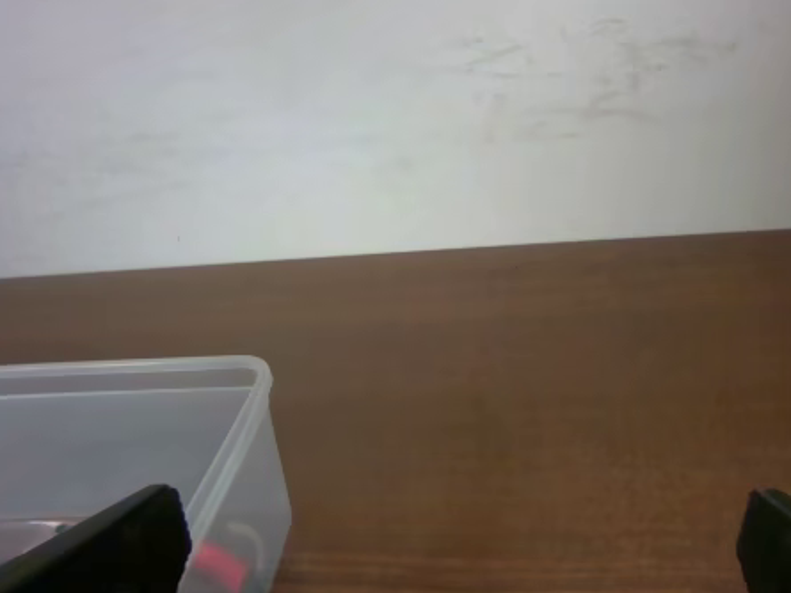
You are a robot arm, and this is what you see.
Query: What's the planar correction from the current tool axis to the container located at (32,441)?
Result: To center the container located at (32,441) on the tool axis, the gripper moves 23.1 cm left and 12.5 cm down.
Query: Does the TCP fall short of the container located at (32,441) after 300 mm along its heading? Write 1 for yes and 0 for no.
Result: 0
